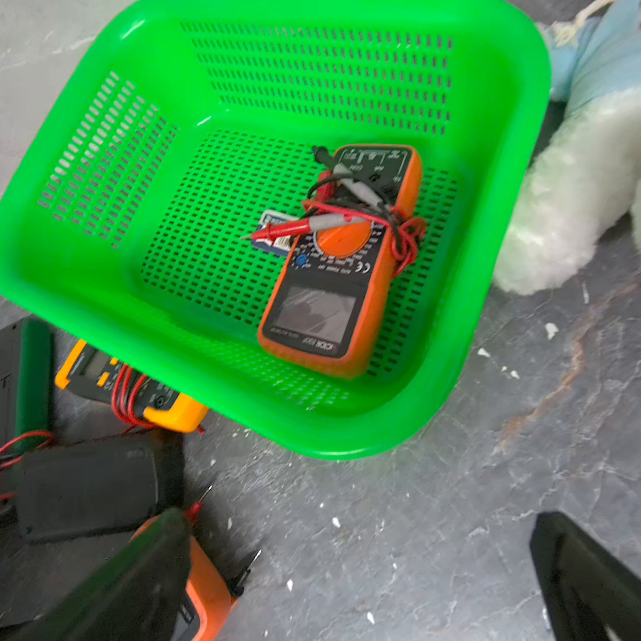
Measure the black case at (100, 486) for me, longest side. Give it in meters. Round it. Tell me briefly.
About 0.12 m.

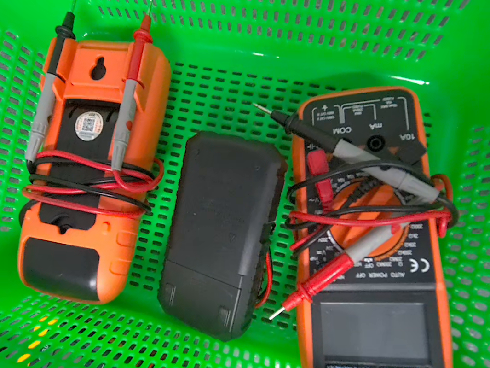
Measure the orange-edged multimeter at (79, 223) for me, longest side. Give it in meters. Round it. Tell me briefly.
About 0.16 m.

